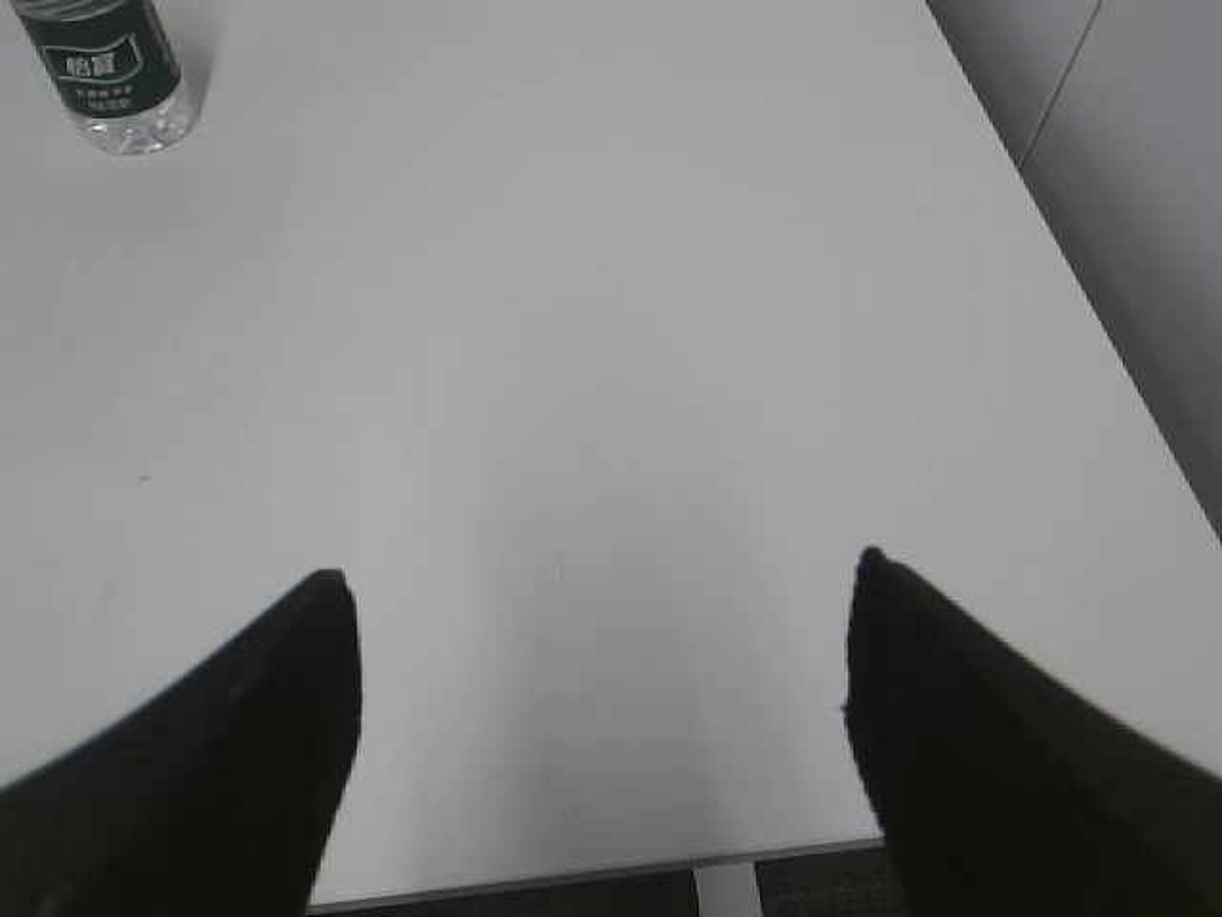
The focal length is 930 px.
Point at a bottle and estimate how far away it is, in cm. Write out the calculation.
Location: (104, 48)
Edge pixels: (57, 89), (163, 36)
Size in pixels = √((163 − 57)² + (89 − 36)²) = 119 px
Physical size ≈ 5.7 cm
Distance from the camera = focal length × physical size / size in pixels = 930 × 5.7 / 119 = 44.5 cm
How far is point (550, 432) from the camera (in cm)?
40.6
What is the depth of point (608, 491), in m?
0.39
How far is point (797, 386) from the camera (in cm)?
42.8
